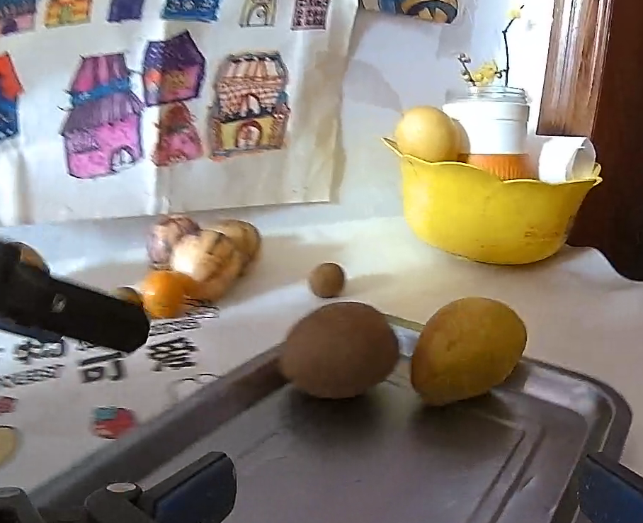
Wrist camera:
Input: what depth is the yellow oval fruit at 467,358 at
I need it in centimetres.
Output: 26
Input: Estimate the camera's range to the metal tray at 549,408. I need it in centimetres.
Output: 27
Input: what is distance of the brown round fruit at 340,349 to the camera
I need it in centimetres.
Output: 27
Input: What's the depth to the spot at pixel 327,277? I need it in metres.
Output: 0.41
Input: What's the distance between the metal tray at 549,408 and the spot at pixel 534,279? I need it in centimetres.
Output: 21
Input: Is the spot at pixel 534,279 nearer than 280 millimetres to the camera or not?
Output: no
